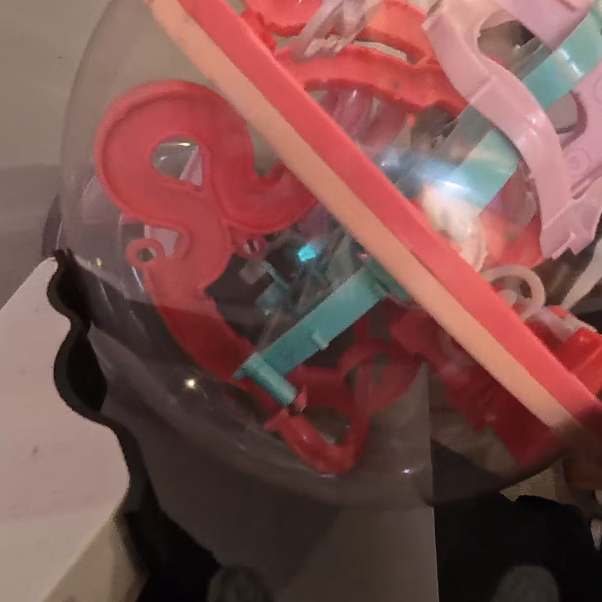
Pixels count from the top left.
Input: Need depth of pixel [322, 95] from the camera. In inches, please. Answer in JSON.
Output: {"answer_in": 3.6}
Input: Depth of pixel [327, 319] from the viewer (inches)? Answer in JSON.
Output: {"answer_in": 3.7}
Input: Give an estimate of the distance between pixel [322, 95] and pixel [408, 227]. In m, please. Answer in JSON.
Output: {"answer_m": 0.030}
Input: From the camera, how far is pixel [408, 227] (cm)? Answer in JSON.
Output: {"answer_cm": 7.6}
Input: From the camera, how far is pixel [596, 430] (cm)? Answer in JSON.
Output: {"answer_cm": 8.3}
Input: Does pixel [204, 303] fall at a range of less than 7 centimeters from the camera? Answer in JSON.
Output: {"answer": false}
